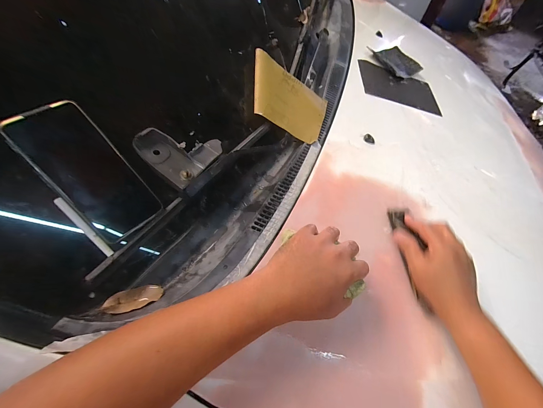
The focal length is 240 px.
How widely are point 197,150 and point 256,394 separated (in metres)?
0.317

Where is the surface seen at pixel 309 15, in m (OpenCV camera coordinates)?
(0.110, -0.551, 0.714)

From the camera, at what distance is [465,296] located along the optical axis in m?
0.313

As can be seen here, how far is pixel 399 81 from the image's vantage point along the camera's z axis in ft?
2.156

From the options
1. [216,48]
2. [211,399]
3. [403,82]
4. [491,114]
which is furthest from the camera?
[491,114]

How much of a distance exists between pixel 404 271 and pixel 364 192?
0.482ft

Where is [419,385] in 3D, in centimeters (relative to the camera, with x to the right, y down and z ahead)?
(19.8, 24.2, 32.6)

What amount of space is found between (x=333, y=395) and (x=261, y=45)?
628 millimetres

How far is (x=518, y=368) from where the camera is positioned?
0.893ft

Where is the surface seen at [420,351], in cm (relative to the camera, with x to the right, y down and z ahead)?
(20.9, 20.6, 34.1)

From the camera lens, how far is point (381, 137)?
0.518 meters

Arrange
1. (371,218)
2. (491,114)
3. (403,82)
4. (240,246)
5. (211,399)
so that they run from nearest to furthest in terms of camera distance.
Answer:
(211,399), (240,246), (371,218), (403,82), (491,114)

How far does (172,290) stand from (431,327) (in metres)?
0.368

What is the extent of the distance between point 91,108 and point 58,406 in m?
0.299

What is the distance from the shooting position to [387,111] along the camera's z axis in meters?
0.565

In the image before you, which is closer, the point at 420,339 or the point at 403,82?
the point at 420,339

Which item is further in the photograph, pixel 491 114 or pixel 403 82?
pixel 491 114

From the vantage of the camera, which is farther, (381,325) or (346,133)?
(346,133)

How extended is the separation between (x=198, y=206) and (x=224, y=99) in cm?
21.2

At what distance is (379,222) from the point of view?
42.1 centimetres

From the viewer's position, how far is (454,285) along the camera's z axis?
12.53 inches

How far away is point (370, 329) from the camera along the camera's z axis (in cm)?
33.2

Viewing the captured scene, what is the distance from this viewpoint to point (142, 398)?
19.2cm
